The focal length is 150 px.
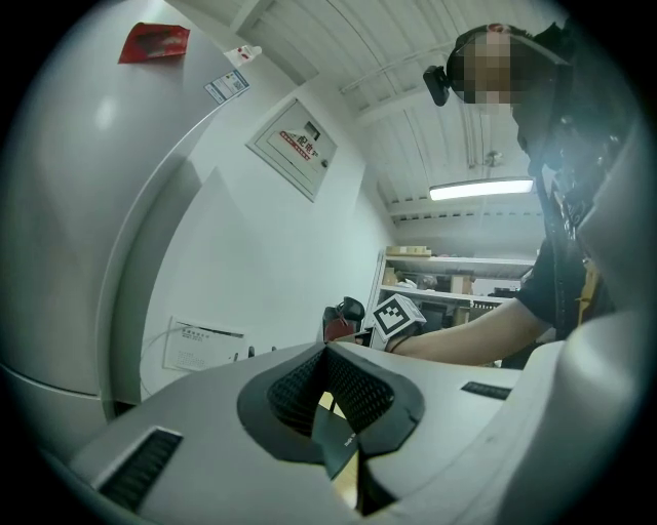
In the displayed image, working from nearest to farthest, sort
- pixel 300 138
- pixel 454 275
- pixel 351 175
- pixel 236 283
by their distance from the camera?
1. pixel 236 283
2. pixel 300 138
3. pixel 351 175
4. pixel 454 275

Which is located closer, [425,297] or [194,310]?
[194,310]

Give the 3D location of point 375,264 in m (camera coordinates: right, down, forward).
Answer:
(0.649, 0.017, 2.071)

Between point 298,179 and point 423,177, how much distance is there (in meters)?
1.916

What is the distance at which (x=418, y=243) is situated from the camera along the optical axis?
102.33 inches

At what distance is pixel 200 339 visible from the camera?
46.3cm

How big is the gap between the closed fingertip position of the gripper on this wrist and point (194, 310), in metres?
0.632

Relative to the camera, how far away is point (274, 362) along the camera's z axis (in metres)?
0.076

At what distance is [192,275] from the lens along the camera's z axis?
462 mm

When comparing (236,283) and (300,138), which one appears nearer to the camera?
(236,283)

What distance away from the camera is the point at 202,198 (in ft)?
1.537

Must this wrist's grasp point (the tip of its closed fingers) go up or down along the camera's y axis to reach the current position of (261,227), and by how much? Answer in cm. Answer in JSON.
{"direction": "up", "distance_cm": 21.6}

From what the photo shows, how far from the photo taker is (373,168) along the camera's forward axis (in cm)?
192.5

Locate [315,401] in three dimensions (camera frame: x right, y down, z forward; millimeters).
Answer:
(-8, 94, 84)

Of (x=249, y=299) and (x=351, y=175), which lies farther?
(x=351, y=175)

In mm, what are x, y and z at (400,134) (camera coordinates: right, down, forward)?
(813, -1429, 1341)

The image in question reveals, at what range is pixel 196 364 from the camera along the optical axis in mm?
435

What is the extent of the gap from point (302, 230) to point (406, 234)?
241.3 centimetres

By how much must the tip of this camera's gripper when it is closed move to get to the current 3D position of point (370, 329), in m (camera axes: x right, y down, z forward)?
(0.075, 0.079, 0.177)

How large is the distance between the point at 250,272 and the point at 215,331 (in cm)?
29.0

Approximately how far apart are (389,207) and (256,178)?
239.7 centimetres

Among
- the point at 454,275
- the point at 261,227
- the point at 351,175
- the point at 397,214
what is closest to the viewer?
the point at 261,227

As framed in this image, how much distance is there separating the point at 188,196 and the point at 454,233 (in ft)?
10.185

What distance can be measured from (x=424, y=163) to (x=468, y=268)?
143.9 centimetres

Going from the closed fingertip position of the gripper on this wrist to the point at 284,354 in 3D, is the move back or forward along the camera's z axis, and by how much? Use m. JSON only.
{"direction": "back", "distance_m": 0.022}

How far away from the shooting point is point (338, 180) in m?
1.052

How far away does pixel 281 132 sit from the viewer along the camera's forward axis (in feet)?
2.217
